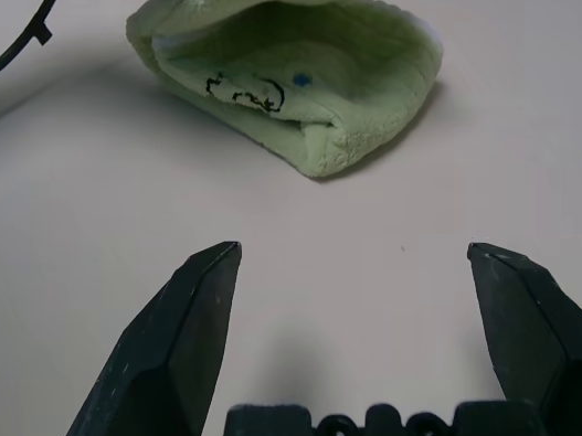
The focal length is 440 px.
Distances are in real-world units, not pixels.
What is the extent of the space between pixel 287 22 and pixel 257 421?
26.2 centimetres

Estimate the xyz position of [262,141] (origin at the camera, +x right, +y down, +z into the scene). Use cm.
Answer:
(-1.6, -4.3, 25.0)

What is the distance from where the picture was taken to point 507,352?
0.317ft

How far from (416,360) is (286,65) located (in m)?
0.175

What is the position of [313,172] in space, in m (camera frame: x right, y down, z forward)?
(0.012, -0.024, 0.232)

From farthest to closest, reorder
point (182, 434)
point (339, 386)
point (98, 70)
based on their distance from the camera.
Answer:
1. point (98, 70)
2. point (339, 386)
3. point (182, 434)

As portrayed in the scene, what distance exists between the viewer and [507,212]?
0.218 metres

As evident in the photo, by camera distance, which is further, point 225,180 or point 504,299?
point 225,180

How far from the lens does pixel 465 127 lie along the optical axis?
265mm

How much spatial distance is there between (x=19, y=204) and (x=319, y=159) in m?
0.156

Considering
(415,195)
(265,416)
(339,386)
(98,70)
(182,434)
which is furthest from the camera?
(98,70)

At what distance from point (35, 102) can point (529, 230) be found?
0.306m

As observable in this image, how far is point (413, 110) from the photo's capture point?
0.253m

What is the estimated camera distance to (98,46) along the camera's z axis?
0.338m

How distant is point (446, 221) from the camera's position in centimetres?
21.5

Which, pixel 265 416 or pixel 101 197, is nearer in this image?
pixel 265 416

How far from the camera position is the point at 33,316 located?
0.184 meters

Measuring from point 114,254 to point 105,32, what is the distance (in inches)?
9.09

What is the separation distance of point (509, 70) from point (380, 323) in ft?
0.765

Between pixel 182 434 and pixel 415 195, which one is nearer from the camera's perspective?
pixel 182 434

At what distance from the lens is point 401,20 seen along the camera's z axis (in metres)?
0.258

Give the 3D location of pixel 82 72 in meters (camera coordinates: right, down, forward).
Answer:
(-0.148, -0.103, 0.314)

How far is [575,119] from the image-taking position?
0.269 meters
